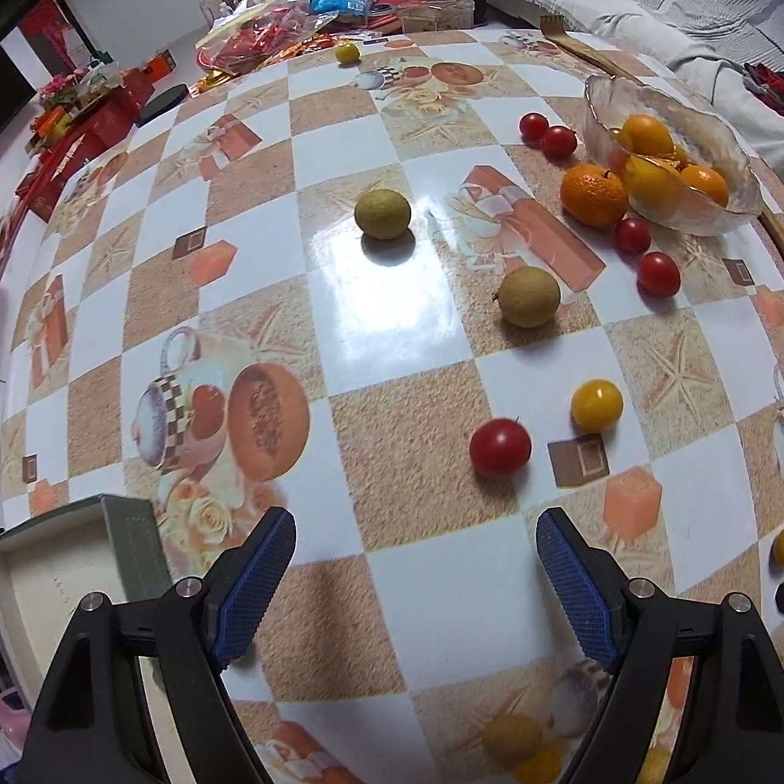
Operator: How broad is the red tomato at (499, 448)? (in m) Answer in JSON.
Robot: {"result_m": 0.023}
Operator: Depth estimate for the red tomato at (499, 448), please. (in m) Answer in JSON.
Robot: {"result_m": 0.127}
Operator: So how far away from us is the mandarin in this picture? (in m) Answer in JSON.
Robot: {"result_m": 0.144}
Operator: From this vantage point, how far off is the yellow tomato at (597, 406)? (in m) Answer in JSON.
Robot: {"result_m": 0.131}
